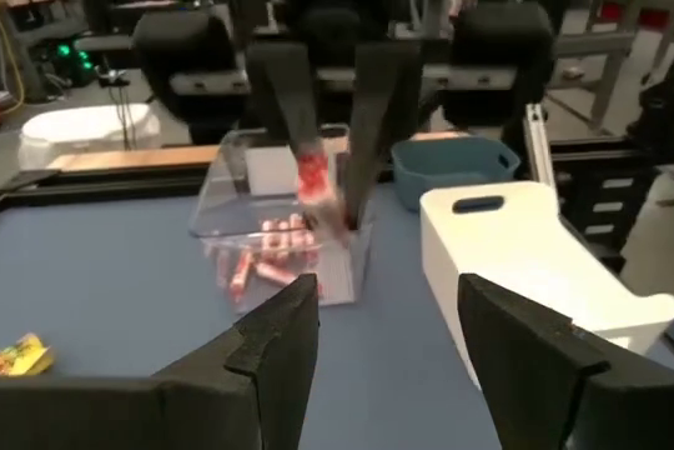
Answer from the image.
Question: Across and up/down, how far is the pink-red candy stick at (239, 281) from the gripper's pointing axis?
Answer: 4.4 inches to the left / 4.4 inches down

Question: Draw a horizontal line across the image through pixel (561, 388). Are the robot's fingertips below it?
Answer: no

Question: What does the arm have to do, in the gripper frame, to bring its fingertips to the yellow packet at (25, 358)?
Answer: 10.8 inches to the left / 6.0 inches down / 6.7 inches forward

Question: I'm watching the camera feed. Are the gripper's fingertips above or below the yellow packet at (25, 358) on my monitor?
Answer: above

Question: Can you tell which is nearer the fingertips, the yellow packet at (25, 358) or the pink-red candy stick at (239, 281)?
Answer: pink-red candy stick

